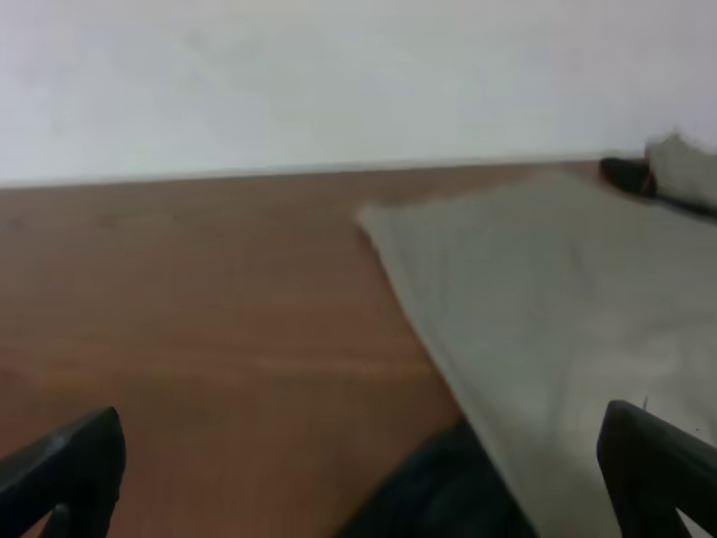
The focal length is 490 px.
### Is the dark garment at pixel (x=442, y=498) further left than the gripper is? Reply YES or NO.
NO

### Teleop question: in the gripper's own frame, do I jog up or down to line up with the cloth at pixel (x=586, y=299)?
down

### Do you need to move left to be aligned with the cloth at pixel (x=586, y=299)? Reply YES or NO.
NO

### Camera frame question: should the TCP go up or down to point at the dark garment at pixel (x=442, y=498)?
down

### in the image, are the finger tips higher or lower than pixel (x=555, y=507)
higher

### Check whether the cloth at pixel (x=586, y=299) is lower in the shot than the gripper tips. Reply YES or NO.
NO

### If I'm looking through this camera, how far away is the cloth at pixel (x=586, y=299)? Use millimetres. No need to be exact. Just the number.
367

